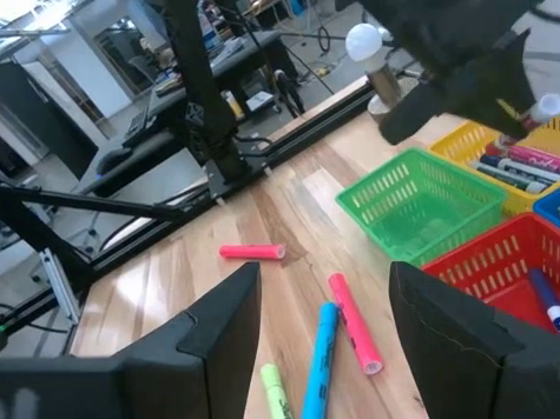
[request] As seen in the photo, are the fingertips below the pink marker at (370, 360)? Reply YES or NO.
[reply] NO.
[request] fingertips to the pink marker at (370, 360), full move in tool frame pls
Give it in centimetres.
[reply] Measured from the fingertips in gripper coordinates, the pink marker at (370, 360) lies 5.6 centimetres right, 17.1 centimetres down and 15.4 centimetres forward.
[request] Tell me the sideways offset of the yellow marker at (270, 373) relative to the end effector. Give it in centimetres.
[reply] The left/right gap between the gripper fingers and the yellow marker at (270, 373) measures 2.8 centimetres left.
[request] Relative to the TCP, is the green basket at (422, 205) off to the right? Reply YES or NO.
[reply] YES
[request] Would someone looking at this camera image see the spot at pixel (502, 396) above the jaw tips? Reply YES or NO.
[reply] NO.
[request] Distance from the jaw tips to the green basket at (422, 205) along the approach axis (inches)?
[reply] Moving straight along its axis, the tool tip reaches the level of the green basket at (422, 205) after 12.9 inches.
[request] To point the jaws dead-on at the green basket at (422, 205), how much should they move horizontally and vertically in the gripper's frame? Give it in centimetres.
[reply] Aligning the claw with the green basket at (422, 205) in the tool frame takes 14.6 centimetres right and 9.9 centimetres down.
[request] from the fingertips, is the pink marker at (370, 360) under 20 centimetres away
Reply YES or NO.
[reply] NO
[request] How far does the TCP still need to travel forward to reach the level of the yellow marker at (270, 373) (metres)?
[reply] In the pointing direction, the distance still to close between the jaws and the yellow marker at (270, 373) is 0.182 metres.
